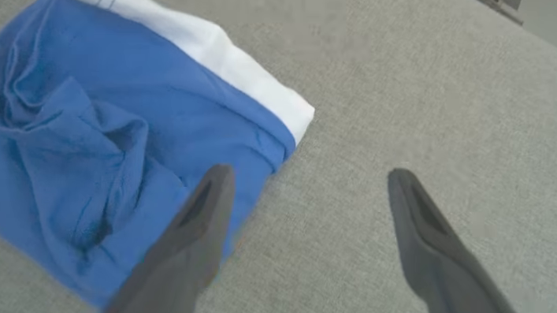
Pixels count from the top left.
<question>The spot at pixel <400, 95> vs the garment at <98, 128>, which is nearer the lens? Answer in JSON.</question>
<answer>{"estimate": "garment at <98, 128>"}</answer>
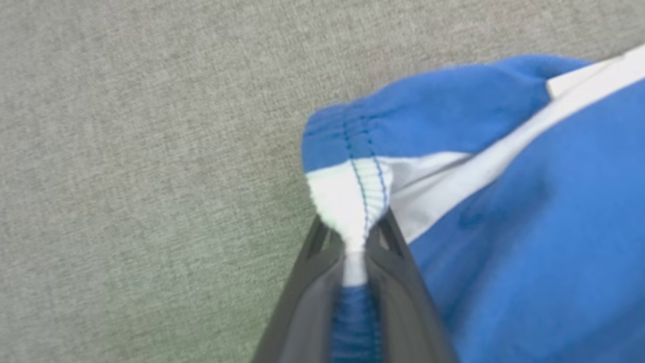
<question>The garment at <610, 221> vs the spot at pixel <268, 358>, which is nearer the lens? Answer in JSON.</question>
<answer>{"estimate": "spot at pixel <268, 358>"}</answer>
